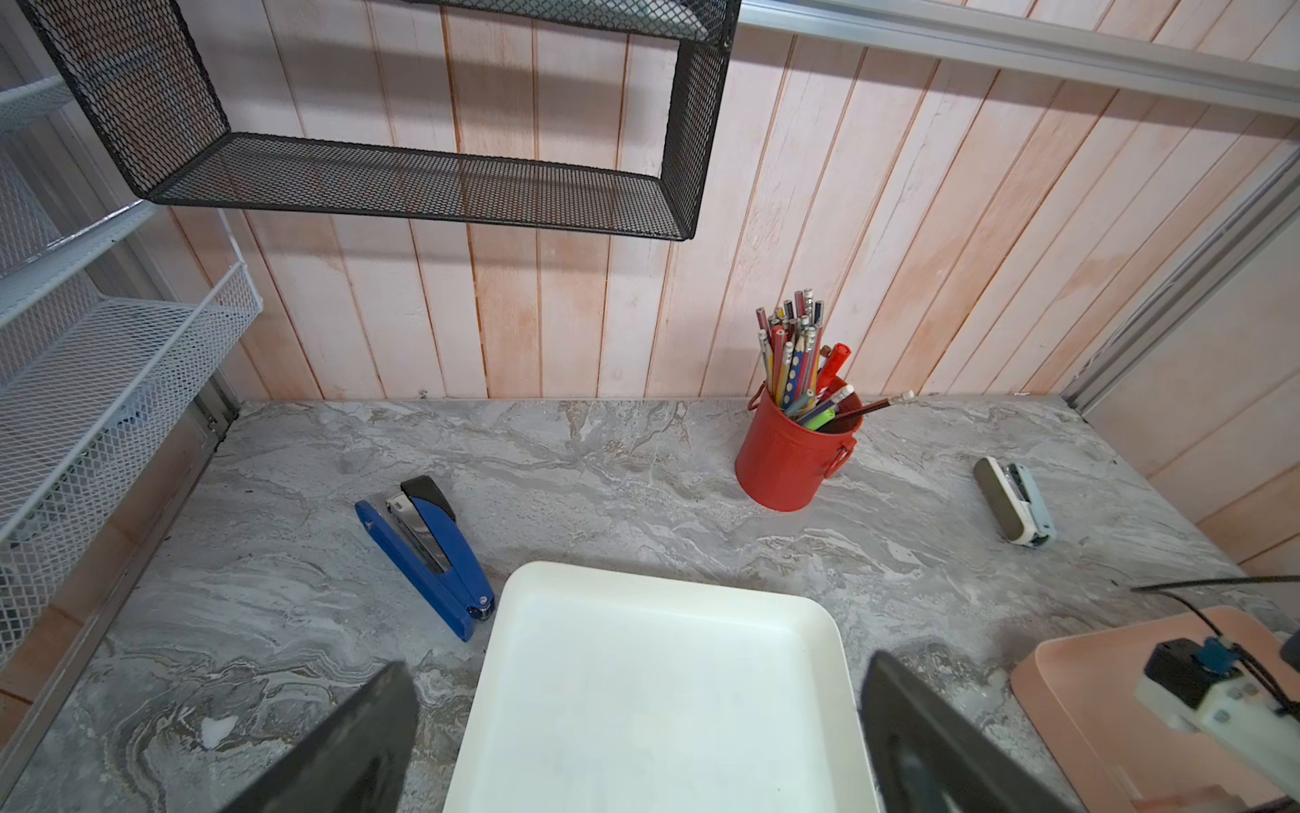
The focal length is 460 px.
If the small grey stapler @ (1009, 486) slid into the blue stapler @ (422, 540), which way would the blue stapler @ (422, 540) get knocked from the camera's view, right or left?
Left
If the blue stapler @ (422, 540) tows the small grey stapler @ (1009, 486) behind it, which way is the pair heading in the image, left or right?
Left
